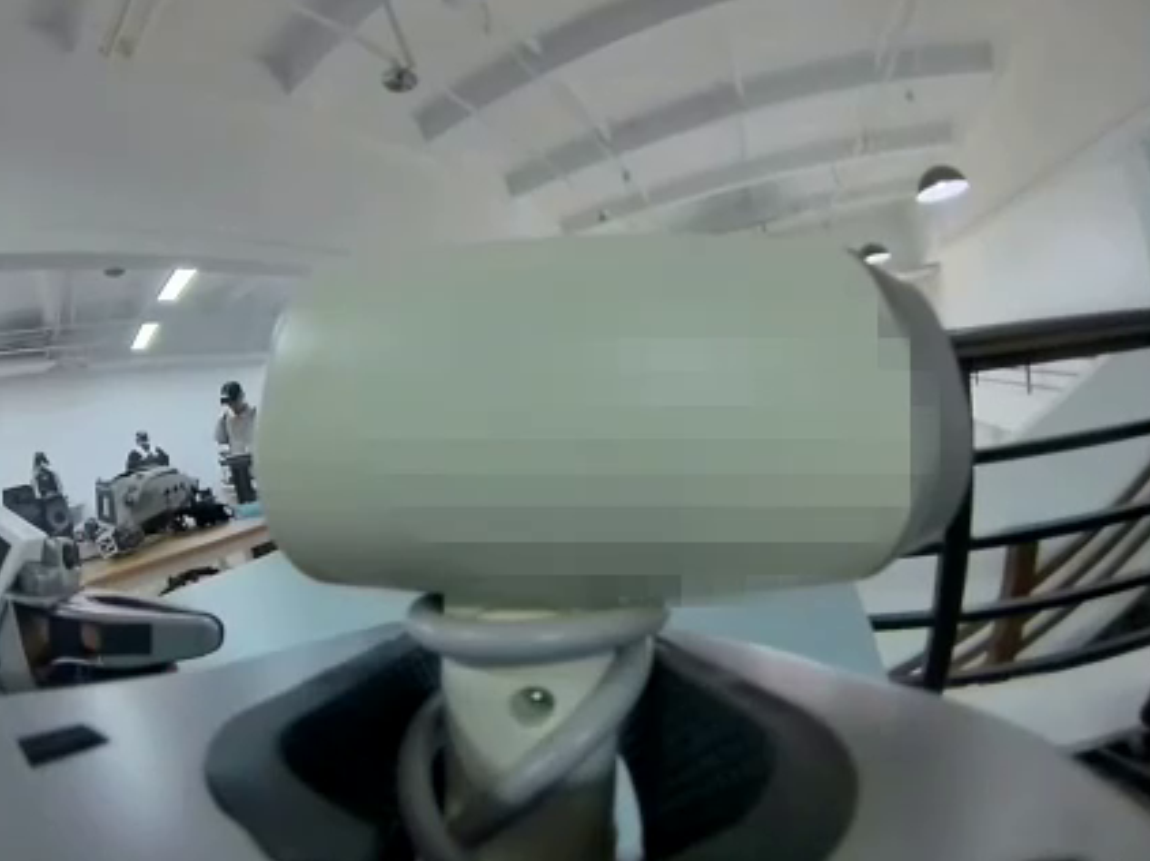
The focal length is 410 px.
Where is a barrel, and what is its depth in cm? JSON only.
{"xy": [600, 410], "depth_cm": 6.0}
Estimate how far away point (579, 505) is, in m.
0.061
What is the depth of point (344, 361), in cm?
6.2
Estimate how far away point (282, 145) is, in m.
2.441
